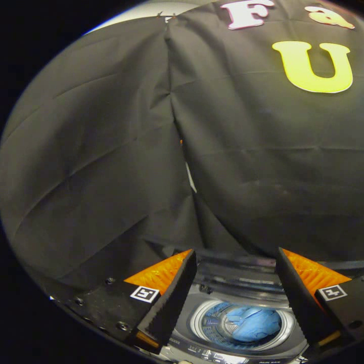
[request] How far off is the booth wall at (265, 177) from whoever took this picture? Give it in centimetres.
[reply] 61.7
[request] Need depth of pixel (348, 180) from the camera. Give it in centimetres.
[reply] 40.3
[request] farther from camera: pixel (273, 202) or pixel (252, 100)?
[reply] pixel (273, 202)
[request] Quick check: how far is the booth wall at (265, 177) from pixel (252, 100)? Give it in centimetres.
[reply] 36.7
